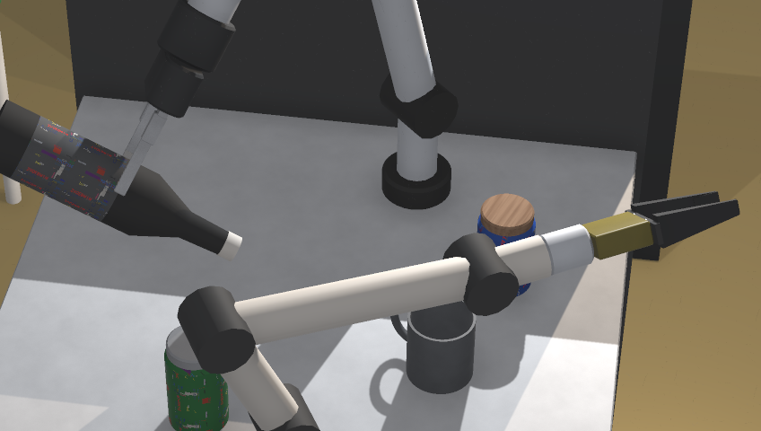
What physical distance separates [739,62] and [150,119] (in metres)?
2.196

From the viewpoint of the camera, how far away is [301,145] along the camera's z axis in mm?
2851

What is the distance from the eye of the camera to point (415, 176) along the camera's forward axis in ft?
8.997

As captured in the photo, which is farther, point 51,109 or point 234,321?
point 51,109

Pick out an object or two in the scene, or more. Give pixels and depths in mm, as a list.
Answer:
- bottle (95, 181): 2414 mm

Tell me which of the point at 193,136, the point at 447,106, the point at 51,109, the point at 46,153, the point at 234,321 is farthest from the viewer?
the point at 51,109

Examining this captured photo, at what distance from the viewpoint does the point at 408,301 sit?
7.323 feet

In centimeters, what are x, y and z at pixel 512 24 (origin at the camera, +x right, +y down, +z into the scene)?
(16.4, -23.6, 274.4)

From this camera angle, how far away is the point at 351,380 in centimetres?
254.0

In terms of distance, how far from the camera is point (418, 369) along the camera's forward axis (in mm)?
2512

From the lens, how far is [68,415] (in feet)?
8.184

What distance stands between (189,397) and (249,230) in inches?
14.16

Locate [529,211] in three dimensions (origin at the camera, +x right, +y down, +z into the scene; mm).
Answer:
(173, -5, 2586)

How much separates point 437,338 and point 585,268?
0.229m

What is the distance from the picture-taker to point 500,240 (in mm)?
2576

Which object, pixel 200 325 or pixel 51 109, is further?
pixel 51 109

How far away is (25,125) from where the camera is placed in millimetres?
2400

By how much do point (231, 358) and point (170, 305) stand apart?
0.486m
